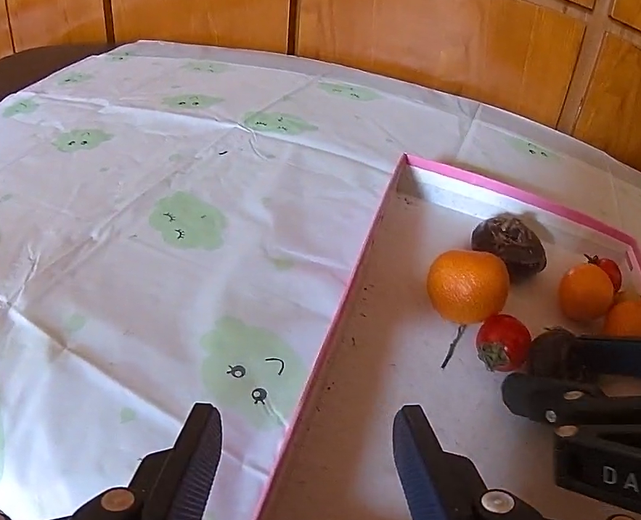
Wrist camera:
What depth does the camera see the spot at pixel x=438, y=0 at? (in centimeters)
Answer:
46.4 centimeters
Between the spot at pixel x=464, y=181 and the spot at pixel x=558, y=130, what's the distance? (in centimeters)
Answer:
31.1 centimeters
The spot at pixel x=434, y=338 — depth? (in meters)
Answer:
0.215 meters
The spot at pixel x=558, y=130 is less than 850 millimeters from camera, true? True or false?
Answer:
true
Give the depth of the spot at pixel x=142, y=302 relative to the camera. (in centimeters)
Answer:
22.0 centimeters
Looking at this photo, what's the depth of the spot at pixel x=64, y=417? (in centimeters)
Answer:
16.5 centimeters
